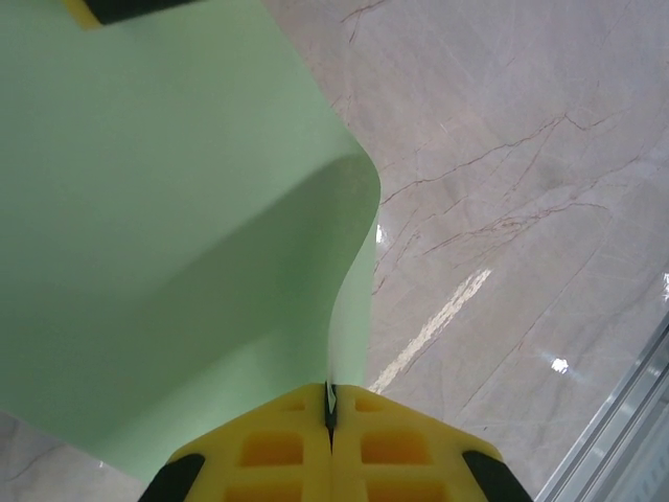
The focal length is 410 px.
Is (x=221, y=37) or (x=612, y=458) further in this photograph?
(x=612, y=458)

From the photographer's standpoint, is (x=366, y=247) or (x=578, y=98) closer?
(x=366, y=247)

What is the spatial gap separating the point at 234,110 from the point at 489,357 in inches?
5.39

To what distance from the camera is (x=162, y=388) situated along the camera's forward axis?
99 millimetres

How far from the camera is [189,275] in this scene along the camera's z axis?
0.316 feet

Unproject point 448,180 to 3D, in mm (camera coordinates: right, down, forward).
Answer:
(40, -24, 136)

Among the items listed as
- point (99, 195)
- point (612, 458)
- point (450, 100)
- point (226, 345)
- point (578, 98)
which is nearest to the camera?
point (99, 195)

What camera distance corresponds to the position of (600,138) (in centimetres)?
17.5

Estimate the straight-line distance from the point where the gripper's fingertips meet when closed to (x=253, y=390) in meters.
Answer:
0.03

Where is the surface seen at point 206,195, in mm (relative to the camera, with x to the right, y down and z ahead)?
(-28, -13, 94)

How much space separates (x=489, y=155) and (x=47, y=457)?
15.4 centimetres

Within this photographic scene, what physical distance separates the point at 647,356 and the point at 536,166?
17.1 centimetres

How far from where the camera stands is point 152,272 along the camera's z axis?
92mm

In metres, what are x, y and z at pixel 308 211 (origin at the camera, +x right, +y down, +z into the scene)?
(-0.005, -0.011, 0.107)

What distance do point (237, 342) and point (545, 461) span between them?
7.47 inches

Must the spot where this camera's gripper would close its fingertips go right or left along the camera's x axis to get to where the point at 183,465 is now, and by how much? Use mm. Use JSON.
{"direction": "left", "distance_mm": 22}

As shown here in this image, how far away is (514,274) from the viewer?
0.540 feet

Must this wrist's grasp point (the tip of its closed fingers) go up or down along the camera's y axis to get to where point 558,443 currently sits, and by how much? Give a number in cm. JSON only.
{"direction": "down", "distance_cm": 6.5}

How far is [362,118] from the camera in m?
0.12

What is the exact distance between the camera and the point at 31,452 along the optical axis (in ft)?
0.30

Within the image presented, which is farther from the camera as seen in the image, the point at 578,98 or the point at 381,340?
the point at 578,98

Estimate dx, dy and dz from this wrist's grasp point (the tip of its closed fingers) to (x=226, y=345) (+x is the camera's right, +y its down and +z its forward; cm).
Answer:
(-2.7, -1.2, 1.1)

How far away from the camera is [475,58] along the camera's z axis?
0.13 meters

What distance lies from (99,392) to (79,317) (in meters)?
0.02

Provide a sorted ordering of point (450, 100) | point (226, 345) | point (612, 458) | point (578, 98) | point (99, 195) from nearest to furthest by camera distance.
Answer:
point (99, 195) → point (226, 345) → point (450, 100) → point (578, 98) → point (612, 458)

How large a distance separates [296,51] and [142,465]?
0.11 m

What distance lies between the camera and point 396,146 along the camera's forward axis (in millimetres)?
123
